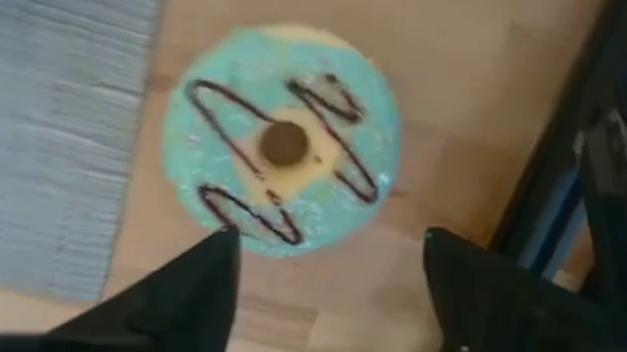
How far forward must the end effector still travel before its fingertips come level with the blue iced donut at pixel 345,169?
It's 7.1 cm.

